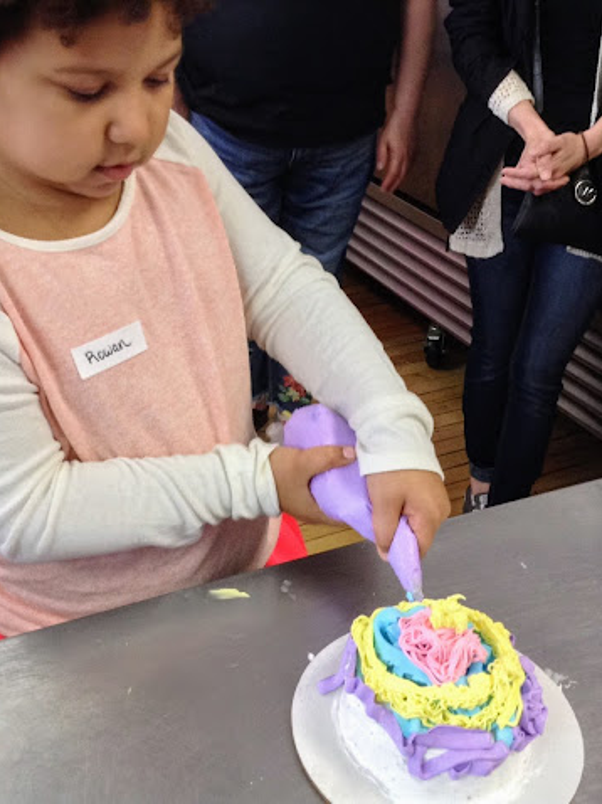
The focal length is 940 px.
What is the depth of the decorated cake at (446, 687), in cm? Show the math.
Edges: (362, 615), (513, 753)
Physical size ~ 15.1 cm
Size in the image = sqrt((513 - 362)**2 + (753 - 615)**2) = 205 px
Depth = focal length * physical size / size in the image = 940 * 15.1 / 205 = 69.2 cm
